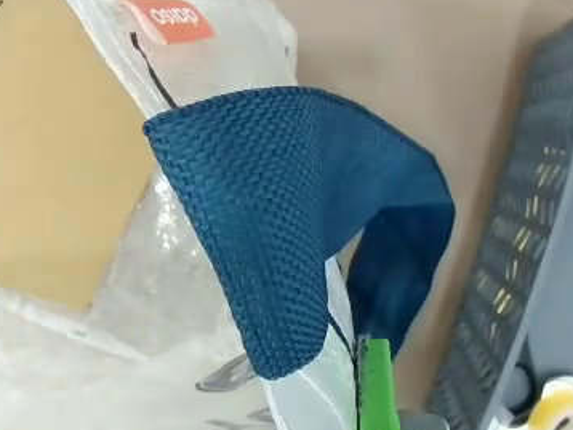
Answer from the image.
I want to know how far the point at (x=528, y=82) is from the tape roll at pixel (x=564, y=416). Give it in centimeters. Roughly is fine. 23
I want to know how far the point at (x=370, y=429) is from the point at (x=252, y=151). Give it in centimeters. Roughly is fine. 6
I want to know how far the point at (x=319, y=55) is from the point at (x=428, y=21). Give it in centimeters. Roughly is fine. 8
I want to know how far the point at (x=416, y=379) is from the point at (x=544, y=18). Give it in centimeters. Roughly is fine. 27
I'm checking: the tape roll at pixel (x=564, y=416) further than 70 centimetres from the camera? No.
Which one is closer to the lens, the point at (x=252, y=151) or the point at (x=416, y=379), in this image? point at (x=252, y=151)
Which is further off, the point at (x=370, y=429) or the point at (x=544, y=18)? point at (x=544, y=18)
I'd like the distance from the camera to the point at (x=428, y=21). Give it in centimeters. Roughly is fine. 38
